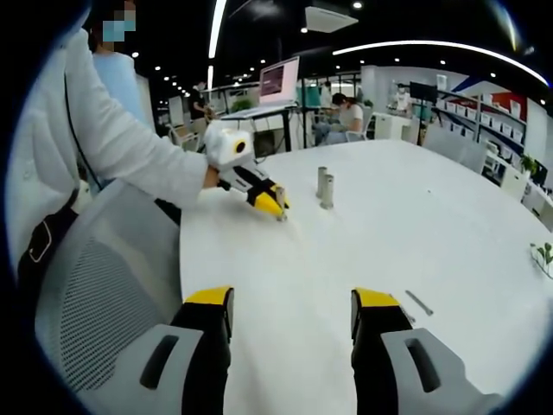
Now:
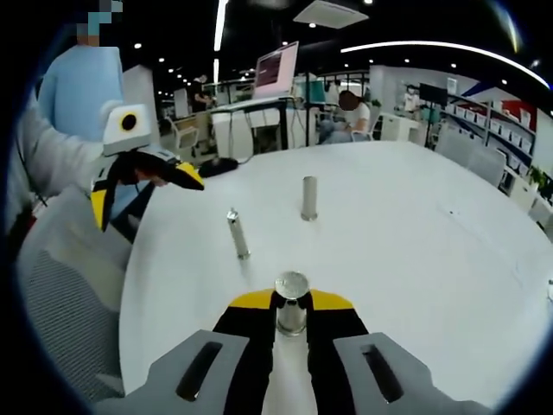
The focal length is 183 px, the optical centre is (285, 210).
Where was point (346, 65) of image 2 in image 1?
[337, 66]
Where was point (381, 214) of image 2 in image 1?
[373, 194]
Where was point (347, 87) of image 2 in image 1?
[340, 89]
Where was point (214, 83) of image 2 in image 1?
[208, 89]
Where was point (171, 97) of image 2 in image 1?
[166, 104]
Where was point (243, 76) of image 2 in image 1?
[236, 81]
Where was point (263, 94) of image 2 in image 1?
[269, 103]
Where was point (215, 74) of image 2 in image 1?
[209, 81]
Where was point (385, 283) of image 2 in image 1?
[380, 233]
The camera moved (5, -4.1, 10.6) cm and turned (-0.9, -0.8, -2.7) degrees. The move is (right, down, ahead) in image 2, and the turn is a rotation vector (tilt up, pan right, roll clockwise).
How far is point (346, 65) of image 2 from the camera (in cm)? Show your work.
In image 1: (337, 66)
Lens distortion: too large to triangulate
Depth ≈ 393.4 cm
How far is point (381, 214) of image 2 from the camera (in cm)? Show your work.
In image 1: (373, 194)
Lens distortion: too large to triangulate
Depth ≈ 28.1 cm
